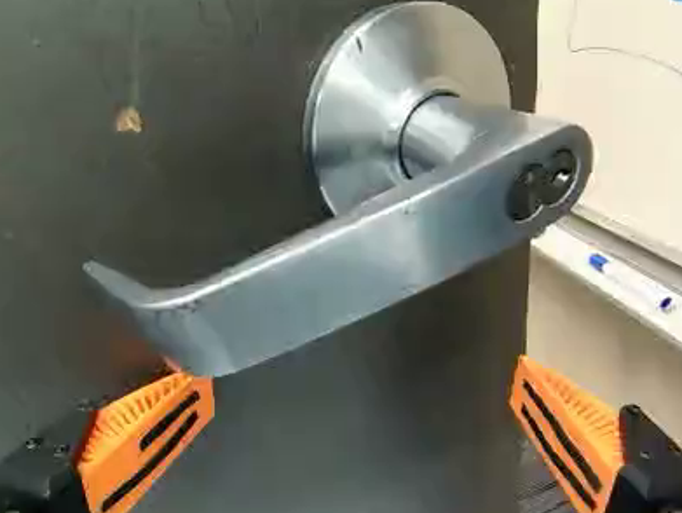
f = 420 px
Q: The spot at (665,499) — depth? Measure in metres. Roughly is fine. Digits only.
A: 0.10
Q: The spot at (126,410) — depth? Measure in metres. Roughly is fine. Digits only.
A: 0.14
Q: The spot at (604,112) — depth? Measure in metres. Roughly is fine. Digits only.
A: 0.59
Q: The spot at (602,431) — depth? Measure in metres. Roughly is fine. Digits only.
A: 0.13
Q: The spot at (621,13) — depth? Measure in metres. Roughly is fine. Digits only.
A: 0.53
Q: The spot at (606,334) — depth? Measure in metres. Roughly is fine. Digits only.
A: 0.80
